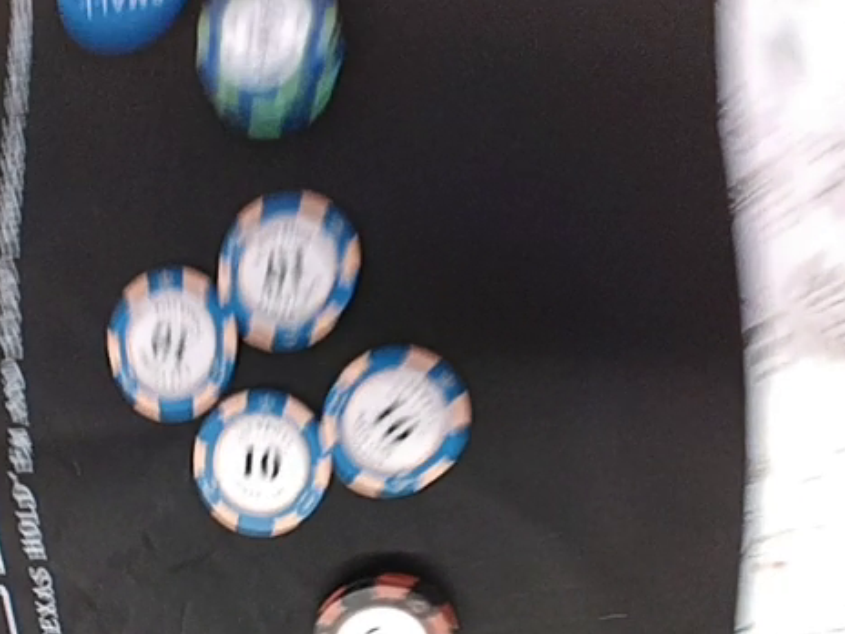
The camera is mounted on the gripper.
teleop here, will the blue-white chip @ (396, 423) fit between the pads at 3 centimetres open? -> no
